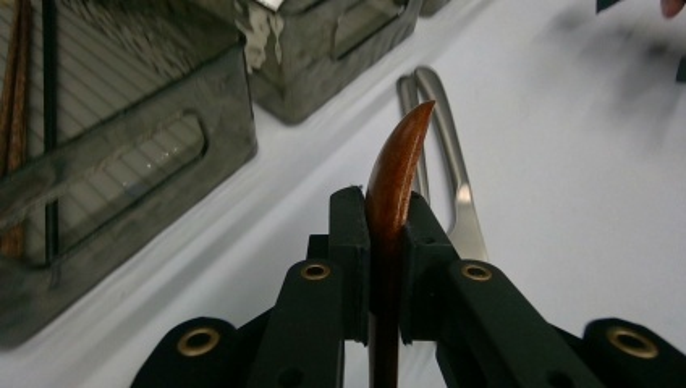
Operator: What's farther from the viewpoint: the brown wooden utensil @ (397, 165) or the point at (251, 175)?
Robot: point at (251, 175)
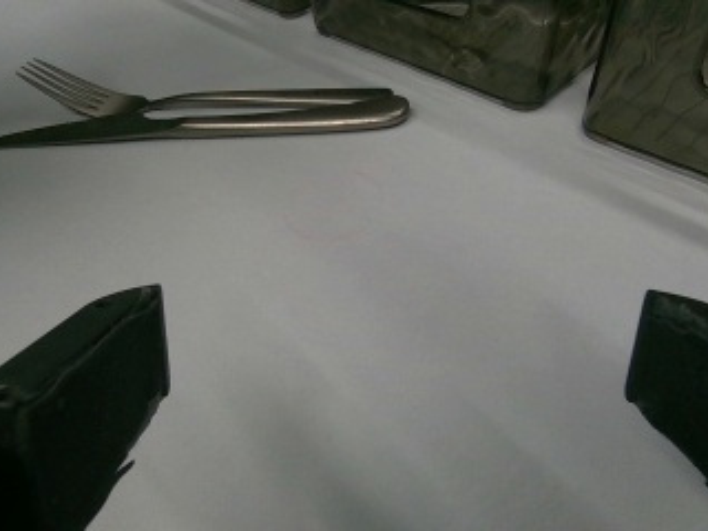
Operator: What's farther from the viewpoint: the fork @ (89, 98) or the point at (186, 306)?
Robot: fork @ (89, 98)
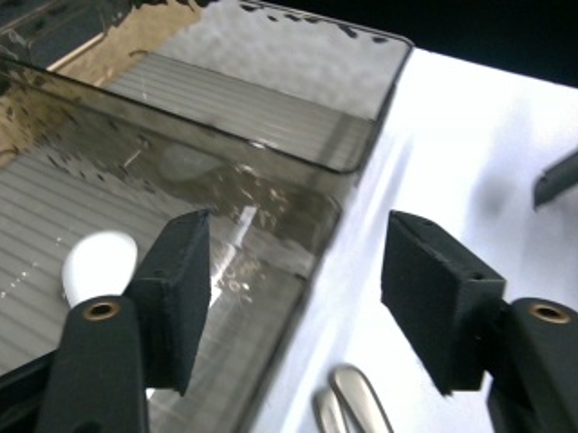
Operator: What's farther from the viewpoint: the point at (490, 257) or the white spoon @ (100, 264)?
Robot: point at (490, 257)
